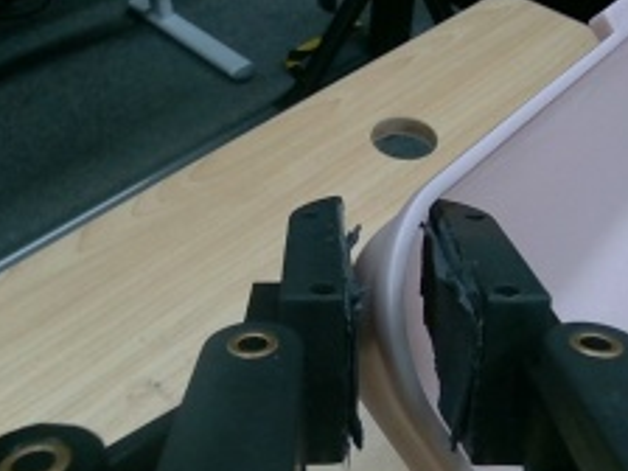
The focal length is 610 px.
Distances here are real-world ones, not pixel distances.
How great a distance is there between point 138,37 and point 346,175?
4.769 feet

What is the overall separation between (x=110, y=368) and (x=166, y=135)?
1.172 meters

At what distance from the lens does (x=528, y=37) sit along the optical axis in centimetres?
54.1

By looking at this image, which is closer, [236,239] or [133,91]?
[236,239]

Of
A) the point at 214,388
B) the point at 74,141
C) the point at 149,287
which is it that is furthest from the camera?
the point at 74,141

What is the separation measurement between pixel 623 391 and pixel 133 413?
0.937ft

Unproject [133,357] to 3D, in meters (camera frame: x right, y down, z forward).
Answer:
(-0.098, 0.066, 0.331)

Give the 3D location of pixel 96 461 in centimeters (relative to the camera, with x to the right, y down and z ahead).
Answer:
(-2.2, 2.3, 6.1)

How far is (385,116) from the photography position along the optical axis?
0.467 m

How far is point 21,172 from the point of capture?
136.0 cm

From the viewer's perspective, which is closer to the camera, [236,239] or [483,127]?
[236,239]

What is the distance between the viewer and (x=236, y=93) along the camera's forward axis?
1.539m

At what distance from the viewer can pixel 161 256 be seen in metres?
0.378

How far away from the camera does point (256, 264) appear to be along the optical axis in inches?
14.71

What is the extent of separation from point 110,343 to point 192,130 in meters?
1.167

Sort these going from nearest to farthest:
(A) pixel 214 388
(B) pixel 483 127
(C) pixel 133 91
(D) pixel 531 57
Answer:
(A) pixel 214 388 < (B) pixel 483 127 < (D) pixel 531 57 < (C) pixel 133 91

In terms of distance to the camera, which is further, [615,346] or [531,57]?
[531,57]

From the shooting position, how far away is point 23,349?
1.100 ft

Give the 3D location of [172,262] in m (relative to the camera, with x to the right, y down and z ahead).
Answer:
(-0.086, 0.017, 0.375)

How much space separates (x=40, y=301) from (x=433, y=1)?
124.0cm

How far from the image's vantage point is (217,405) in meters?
0.065

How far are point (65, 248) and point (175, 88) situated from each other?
1.244m

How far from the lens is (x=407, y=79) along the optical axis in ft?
1.640
